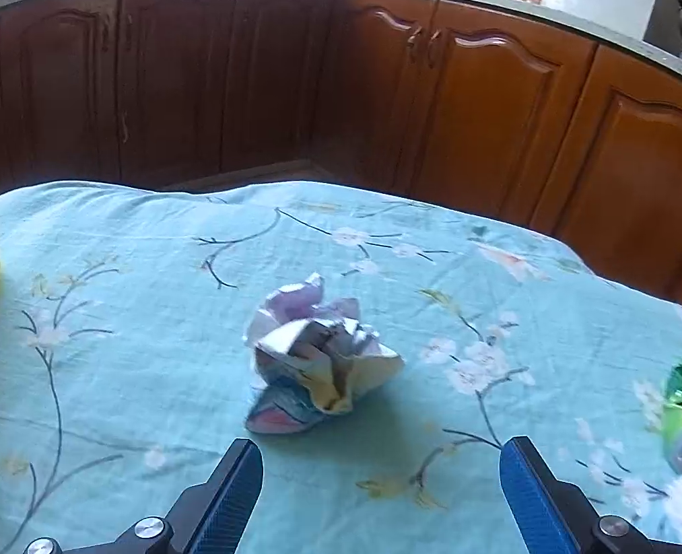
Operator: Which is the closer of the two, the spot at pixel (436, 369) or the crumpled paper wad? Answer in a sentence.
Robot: Out of the spot at pixel (436, 369) and the crumpled paper wad, closest to the camera is the crumpled paper wad.
